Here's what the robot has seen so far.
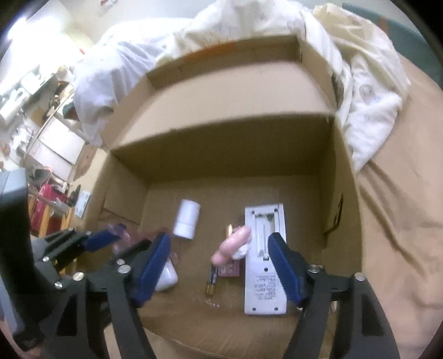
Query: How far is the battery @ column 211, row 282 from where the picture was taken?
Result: 17.8 centimeters
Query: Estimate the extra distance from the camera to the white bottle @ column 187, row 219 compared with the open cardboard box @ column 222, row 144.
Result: 3.9 centimeters
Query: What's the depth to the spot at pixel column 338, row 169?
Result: 11.5 centimeters
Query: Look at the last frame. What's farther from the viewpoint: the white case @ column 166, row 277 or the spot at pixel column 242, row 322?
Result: the white case @ column 166, row 277
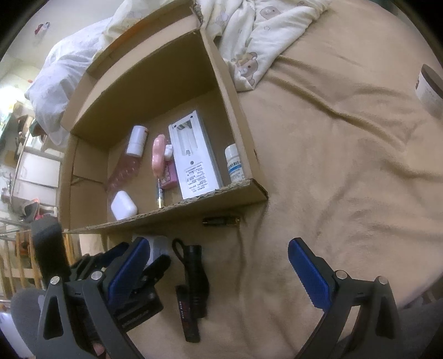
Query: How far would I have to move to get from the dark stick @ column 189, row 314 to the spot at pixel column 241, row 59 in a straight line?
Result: 34.9 centimeters
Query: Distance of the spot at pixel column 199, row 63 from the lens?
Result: 16.6 centimeters
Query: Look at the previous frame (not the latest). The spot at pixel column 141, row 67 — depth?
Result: 40.4 centimeters
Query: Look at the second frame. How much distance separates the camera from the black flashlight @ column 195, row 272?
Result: 16.7 centimeters
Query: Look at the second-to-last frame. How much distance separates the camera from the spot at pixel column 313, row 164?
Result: 17.3 centimeters
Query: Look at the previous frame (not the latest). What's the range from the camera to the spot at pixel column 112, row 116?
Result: 20.8 centimeters
